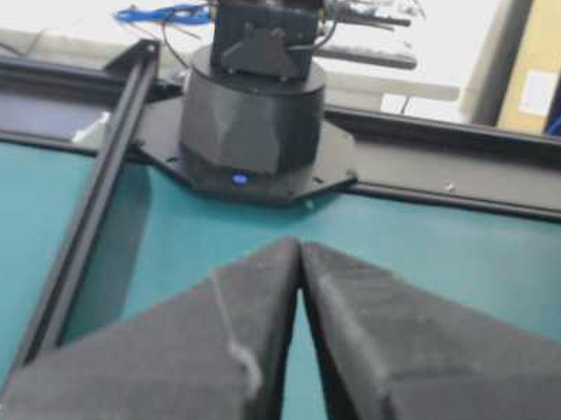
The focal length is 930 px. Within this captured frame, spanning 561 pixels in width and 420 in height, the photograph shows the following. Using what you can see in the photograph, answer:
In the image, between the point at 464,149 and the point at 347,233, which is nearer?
the point at 347,233

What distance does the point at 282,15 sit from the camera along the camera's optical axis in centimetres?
77.0

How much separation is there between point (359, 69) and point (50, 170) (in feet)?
1.872

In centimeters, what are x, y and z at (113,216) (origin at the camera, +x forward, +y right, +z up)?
(74.3, -13.3, -0.5)

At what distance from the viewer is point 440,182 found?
908 millimetres

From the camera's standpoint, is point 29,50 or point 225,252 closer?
point 225,252

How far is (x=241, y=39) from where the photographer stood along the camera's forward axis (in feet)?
2.585

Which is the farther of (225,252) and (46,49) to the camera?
(46,49)

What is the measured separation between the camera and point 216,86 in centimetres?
80.5

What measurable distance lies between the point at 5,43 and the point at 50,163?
0.364 m

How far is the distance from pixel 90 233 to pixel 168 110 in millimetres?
281

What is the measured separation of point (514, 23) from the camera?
2.204m

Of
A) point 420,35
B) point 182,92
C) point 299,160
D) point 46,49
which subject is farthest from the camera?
point 420,35

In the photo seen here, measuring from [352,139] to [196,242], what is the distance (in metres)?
0.264

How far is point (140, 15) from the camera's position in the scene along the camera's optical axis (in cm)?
119.1

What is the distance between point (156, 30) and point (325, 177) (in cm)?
41.6

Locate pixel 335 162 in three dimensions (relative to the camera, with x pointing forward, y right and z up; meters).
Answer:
(0.879, 0.052, 0.045)

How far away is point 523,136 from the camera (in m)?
1.013

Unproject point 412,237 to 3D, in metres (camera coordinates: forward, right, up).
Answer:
(0.790, 0.113, -0.024)

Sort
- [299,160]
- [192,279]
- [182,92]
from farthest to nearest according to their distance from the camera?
[182,92], [299,160], [192,279]

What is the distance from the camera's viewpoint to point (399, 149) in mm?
964

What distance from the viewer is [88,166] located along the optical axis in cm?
80.7

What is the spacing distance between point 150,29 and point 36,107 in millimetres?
297
